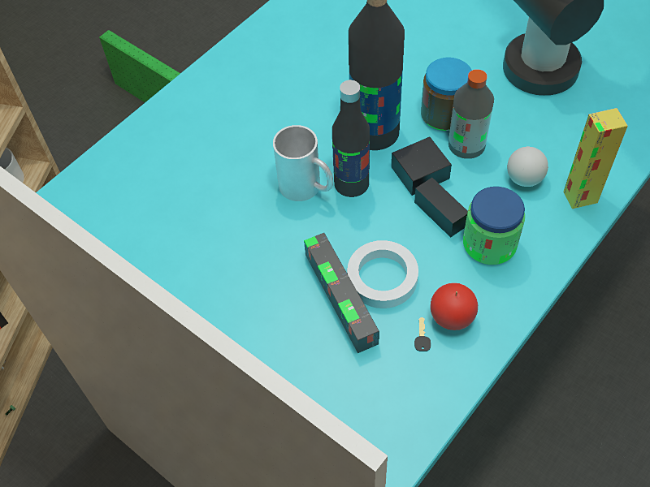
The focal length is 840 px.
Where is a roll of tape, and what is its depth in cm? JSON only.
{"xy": [389, 253], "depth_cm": 133.6}
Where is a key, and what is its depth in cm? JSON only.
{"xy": [422, 338], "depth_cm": 126.4}
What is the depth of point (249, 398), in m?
0.946
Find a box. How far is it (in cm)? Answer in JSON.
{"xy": [420, 164], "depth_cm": 140.2}
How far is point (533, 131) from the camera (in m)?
1.484
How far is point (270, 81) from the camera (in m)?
1.577
